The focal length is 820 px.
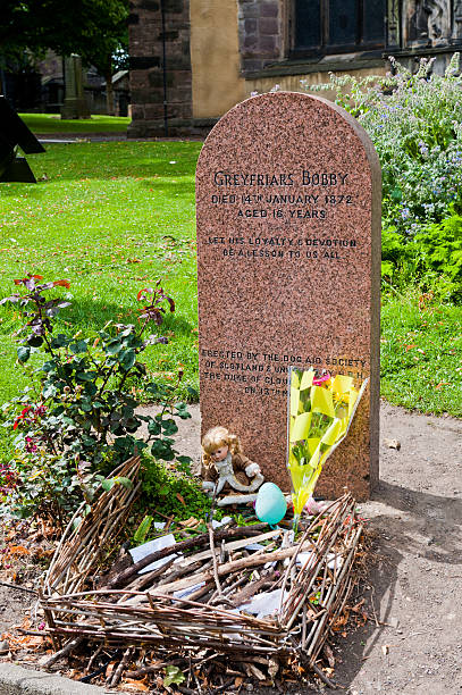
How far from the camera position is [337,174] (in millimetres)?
3951

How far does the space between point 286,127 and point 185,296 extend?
13.3 ft

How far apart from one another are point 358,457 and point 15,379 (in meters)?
2.98

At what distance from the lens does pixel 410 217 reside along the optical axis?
8.20m

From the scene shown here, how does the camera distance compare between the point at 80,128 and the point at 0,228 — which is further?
the point at 80,128

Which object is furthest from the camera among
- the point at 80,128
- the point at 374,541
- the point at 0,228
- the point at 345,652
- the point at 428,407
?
the point at 80,128

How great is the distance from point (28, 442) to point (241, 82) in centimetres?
1654

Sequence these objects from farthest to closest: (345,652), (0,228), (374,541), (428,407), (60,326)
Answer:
(0,228) → (60,326) → (428,407) → (374,541) → (345,652)

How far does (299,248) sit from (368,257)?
362 mm

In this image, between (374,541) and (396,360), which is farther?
(396,360)

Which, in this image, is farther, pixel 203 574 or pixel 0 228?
pixel 0 228

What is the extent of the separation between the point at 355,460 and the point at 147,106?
17716 millimetres

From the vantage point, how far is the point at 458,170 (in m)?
8.21

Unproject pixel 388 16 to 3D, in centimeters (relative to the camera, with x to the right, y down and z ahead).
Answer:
(272, -571, 1407)

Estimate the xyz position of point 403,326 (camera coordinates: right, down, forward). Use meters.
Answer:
(1.48, -0.18, 6.98)

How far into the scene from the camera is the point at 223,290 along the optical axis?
4355 millimetres

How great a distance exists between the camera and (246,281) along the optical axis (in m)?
4.29

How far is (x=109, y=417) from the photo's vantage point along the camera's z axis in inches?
160

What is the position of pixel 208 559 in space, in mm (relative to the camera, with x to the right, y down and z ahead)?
(-102, 953, 3672)

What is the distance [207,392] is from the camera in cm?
453

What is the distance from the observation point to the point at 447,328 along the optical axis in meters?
6.87

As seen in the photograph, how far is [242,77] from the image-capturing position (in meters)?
18.9

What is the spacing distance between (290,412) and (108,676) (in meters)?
1.45
